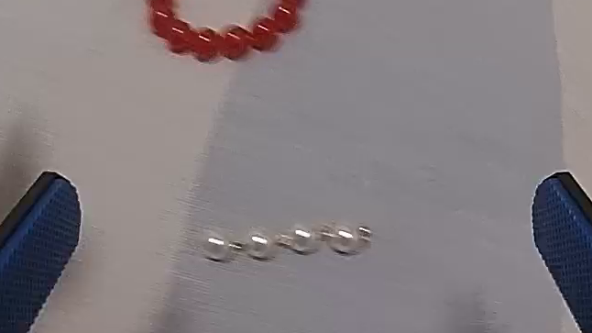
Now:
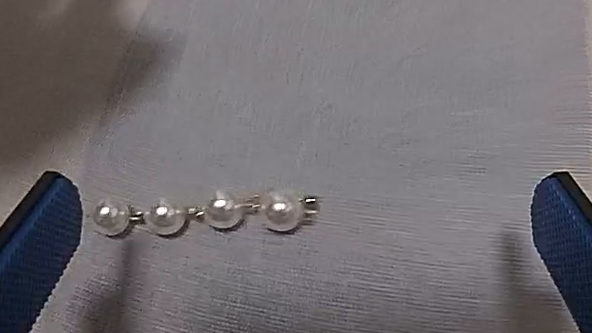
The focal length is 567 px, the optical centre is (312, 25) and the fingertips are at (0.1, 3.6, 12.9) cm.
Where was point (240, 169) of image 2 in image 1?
[313, 207]
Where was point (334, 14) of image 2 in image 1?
[376, 92]
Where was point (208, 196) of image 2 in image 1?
[290, 227]
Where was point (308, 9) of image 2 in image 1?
[356, 88]
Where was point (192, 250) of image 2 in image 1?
[280, 270]
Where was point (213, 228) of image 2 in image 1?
[295, 252]
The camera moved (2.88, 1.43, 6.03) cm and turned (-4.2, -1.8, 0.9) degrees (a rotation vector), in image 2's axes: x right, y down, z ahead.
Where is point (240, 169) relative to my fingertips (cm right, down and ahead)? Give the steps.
Match in image 1: (313, 207)
Lens distortion: small
Without the rotation = (313, 207) rotated by (4.2, 1.8, -0.9) degrees = (333, 162)
Parallax in x = 333 - 240 = 93 px
Pixels from centre = 333 - 312 = 21 px
Depth = (focal length * move right - pixels from centre * move ahead) / parallax = (567 * 2.88 - 21 * 6.03) / 93 = (1632.96 - 126.63) / 93 = 1506.33 / 93 = 16.2 cm
Right of the camera = (x - centre x) * depth / focal length = (240 - 312) * 16.2 / 567 = -2.1 cm
Down from the camera = (y - centre y) * depth / focal length = (169 - 25) * 16.2 / 567 = 4.1 cm
Offset = (right, down, depth) - fingertips = (-2.1, 4.1, 16.2) - (0.1, 3.6, 12.9) = (-2.2, 0.5, 3.3) cm
Between the fingers? no
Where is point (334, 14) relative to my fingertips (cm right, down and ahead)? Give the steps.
Match in image 1: (376, 92)
Lens distortion: small
Without the rotation = (376, 92) rotated by (4.2, 1.8, -0.9) degrees = (394, 49)
Parallax in x = 394 - 334 = 60 px
Pixels from centre = 394 - 312 = 82 px
Depth = (focal length * move right - pixels from centre * move ahead) / parallax = (567 * 2.88 - 82 * 6.03) / 60 = (1632.96 - 494.46) / 60 = 1138.5 / 60 = 19.0 cm
Right of the camera = (x - centre x) * depth / focal length = (334 - 312) * 19.0 / 567 = 0.7 cm
Down from the camera = (y - centre y) * depth / focal length = (14 - 25) * 19.0 / 567 = -0.4 cm
Offset = (right, down, depth) - fingertips = (0.7, -0.4, 19.0) - (0.1, 3.6, 12.9) = (0.6, -4.0, 6.1) cm
Between the fingers? no
